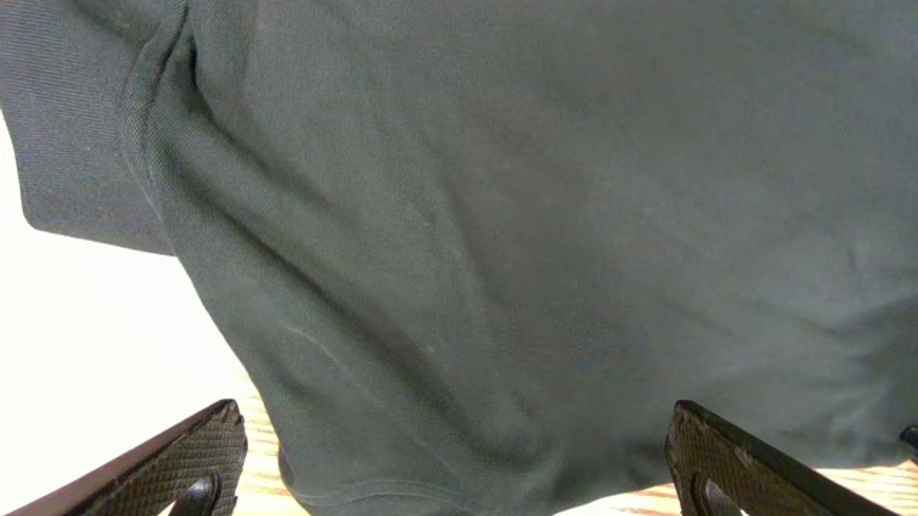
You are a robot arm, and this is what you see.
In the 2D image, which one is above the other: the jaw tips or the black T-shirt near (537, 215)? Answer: the black T-shirt near (537, 215)
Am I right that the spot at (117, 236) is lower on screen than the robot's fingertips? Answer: no
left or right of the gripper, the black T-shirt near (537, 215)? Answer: right
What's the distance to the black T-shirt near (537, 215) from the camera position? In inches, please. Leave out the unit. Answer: 9.5
